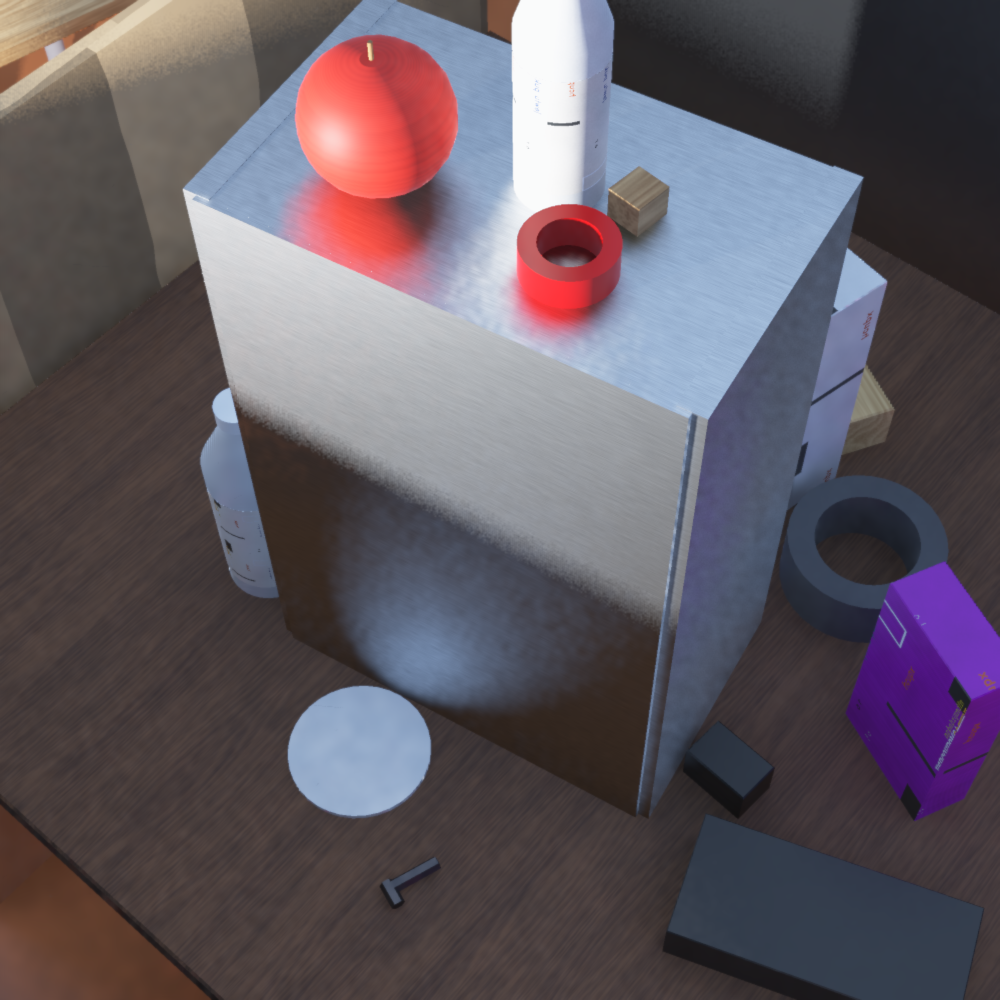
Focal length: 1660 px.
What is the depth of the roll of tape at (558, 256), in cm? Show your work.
Physical span: about 5.0 cm
Edge pixels: (516, 256), (621, 256)
Apparent span = 621 - 516 = 105 px
Distance = focal length * physical span / apparent span = 1660 * 5.0 / 105 = 79.0 cm
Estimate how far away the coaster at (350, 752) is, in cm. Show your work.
Physical span: about 9.9 cm
Edge pixels: (288, 752), (430, 752)
Apparent span = 430 - 288 = 142 px
Distance = focal length * physical span / apparent span = 1660 * 9.9 / 142 = 115.7 cm
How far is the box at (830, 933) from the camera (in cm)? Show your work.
Physical span: about 18.2 cm
Edge pixels: (683, 883), (967, 979)
Apparent span = sqrt((967 - 683)^2 + (979 - 883)^2) = 300 px
Distance = focal length * physical span / apparent span = 1660 * 18.2 / 300 = 100.7 cm
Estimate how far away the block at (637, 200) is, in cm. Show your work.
Physical span: about 2.8 cm
Edge pixels: (621, 224), (654, 177)
Apparent span = sqrt((654 - 621)^2 + (224 - 177)^2) = 57 px
Distance = focal length * physical span / apparent span = 1660 * 2.8 / 57 = 81.5 cm
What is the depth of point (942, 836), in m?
1.118
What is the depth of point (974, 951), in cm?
103.5
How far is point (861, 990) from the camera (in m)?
1.022
